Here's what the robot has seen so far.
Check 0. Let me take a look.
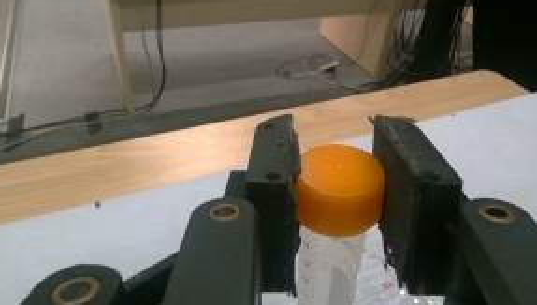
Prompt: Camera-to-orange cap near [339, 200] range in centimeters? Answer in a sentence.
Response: It's roughly 8.1 centimeters from the lens.

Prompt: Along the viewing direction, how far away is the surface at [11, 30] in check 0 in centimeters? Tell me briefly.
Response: Roughly 217.8 centimeters from the viewpoint.

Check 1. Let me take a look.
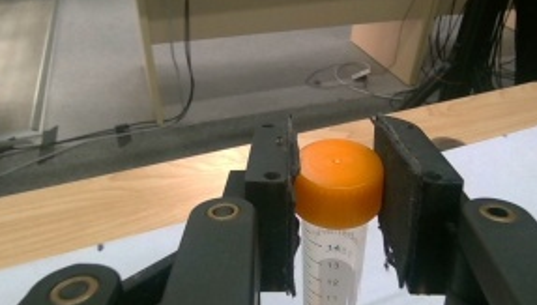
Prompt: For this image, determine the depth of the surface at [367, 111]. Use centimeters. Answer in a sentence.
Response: It's 173.2 centimeters away.

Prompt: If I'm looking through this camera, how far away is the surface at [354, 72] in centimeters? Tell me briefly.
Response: 202.7 centimeters or so.

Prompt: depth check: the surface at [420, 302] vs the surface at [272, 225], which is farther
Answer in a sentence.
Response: The surface at [420, 302] is the more distant one.

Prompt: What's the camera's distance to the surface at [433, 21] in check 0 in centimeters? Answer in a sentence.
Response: It's 142.8 centimeters away.

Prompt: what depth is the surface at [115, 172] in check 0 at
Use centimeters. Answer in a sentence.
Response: I'd estimate 39.4 centimeters.

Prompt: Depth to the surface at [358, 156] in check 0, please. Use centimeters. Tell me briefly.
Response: 9.3 centimeters, roughly.

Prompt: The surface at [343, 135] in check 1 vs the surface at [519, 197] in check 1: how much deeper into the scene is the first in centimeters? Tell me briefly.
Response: By about 10.2 centimeters.

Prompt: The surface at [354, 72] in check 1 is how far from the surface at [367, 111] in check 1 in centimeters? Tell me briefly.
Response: 37.4 centimeters

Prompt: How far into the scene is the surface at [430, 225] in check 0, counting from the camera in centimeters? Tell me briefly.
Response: Roughly 7.6 centimeters from the viewpoint.

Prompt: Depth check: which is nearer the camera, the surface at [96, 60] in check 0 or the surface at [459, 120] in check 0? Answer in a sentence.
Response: The surface at [459, 120] in check 0 is the nearer one.

